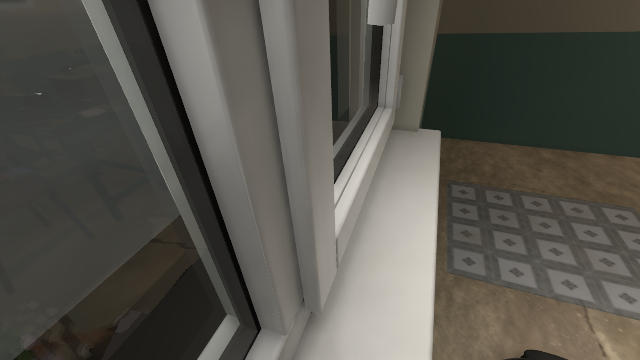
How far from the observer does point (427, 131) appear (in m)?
0.754

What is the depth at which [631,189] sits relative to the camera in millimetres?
2069

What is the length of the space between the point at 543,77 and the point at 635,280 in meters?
1.692

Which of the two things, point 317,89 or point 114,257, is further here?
point 114,257

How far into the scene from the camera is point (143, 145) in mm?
1865

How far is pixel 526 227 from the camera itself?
180.9 centimetres

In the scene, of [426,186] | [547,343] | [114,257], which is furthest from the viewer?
[114,257]

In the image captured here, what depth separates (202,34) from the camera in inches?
4.70

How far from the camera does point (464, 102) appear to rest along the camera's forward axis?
266.6cm

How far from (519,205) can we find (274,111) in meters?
2.356

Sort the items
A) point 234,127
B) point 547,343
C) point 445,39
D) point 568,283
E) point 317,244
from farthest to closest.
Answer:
point 445,39, point 568,283, point 547,343, point 317,244, point 234,127

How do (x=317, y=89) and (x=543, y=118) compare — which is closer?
(x=317, y=89)

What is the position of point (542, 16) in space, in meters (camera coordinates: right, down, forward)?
(1.750, -1.286, 2.133)

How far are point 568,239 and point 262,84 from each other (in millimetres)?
2266

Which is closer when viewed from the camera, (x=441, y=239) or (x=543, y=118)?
(x=441, y=239)

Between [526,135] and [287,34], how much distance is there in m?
3.225

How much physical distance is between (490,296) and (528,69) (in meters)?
2.031

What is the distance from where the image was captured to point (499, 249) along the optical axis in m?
1.673

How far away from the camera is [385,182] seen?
567mm

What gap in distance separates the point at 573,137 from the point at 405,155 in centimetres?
284.4

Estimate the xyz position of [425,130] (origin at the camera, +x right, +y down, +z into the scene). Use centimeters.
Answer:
(29.6, -13.9, 76.0)

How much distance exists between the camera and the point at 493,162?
97.60 inches

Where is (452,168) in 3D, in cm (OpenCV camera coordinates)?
(119.0, -10.3, 243.5)
